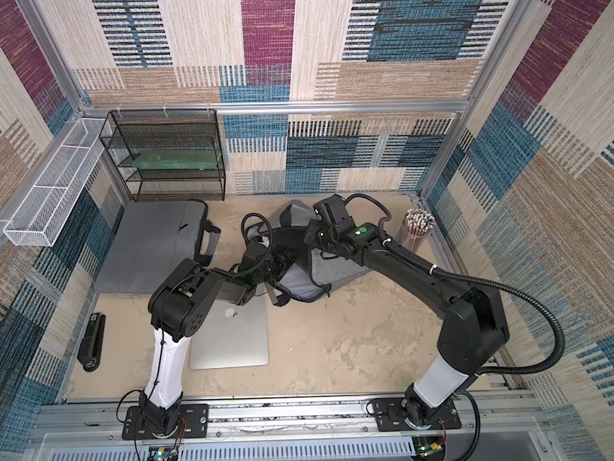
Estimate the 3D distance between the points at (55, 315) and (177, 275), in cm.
49.1
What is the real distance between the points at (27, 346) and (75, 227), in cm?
34.3
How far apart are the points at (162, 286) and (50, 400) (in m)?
0.560
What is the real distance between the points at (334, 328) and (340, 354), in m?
0.073
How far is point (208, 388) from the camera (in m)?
0.799
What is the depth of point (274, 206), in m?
1.194
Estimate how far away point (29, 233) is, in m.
0.691
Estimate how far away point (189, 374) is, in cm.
82.3
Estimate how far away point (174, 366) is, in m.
0.603
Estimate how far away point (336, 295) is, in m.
0.936
